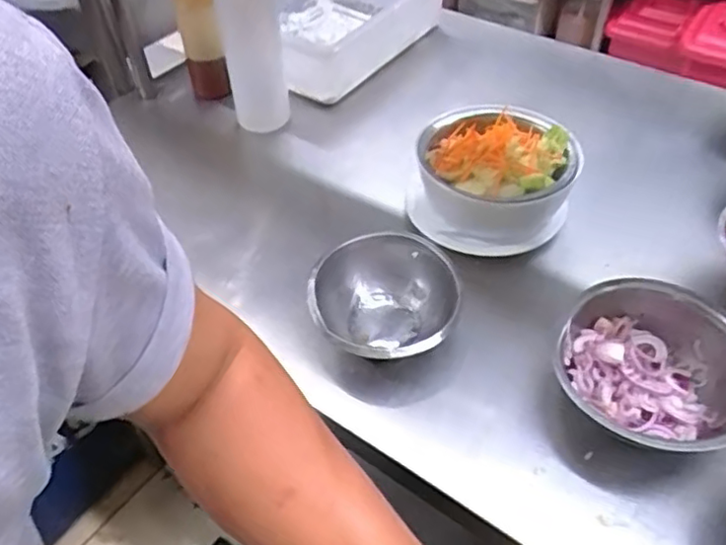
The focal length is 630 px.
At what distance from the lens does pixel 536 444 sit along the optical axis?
57.0 cm

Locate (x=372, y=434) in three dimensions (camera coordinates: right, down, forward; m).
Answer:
(0.009, 0.150, 0.583)

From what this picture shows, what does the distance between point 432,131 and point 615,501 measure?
1.423 ft

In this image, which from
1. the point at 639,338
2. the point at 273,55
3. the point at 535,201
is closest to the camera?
the point at 639,338

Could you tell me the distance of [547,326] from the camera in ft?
2.13

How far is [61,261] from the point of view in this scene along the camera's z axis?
0.22m

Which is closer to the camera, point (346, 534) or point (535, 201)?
point (346, 534)

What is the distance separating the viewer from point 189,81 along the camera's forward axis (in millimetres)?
956

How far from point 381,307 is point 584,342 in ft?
0.67

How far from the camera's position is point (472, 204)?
67.5cm

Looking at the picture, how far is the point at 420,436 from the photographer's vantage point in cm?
58.2

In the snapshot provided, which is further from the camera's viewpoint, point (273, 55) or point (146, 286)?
point (273, 55)

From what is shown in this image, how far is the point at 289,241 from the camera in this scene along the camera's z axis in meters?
0.81

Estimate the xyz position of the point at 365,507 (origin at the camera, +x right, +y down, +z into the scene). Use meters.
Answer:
(0.002, 0.139, 0.372)

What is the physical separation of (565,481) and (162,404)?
0.35 meters

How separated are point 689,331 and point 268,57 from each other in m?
0.59

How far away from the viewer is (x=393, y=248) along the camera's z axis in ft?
2.17

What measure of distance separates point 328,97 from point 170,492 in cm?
96.1

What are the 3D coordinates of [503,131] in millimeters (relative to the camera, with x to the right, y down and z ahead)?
(165, -165, 737)

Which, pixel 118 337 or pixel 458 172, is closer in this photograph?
pixel 118 337

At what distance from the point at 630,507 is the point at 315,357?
12.50 inches

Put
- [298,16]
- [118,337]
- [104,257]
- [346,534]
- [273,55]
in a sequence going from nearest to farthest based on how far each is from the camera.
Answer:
[104,257] → [118,337] → [346,534] → [273,55] → [298,16]

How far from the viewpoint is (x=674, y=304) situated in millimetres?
589
